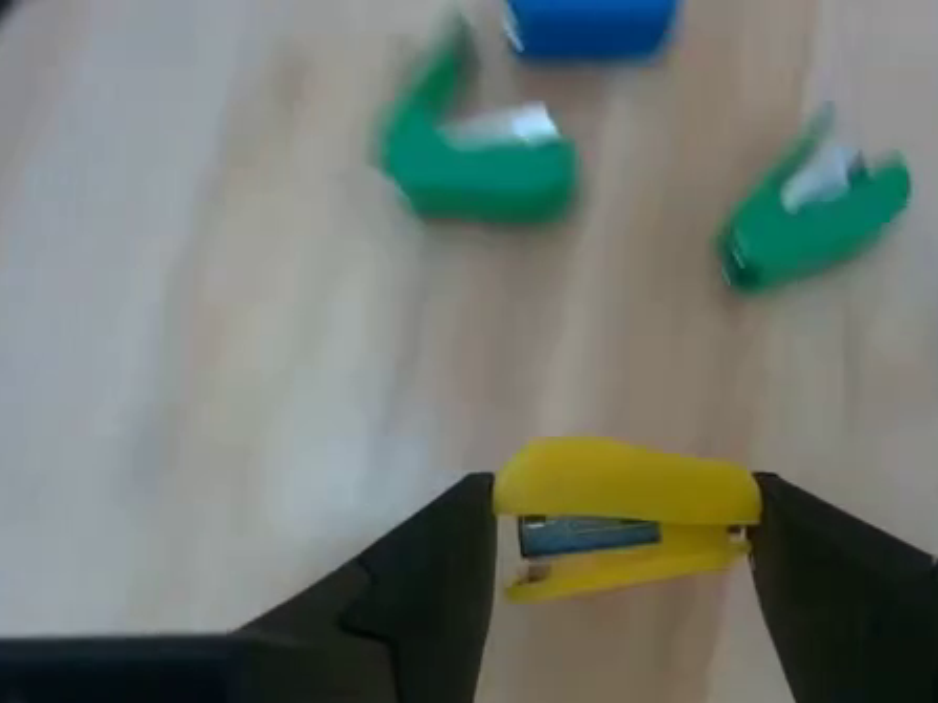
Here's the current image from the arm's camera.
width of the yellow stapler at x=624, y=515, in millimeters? 22mm
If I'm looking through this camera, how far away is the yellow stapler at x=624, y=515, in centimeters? 9.9cm
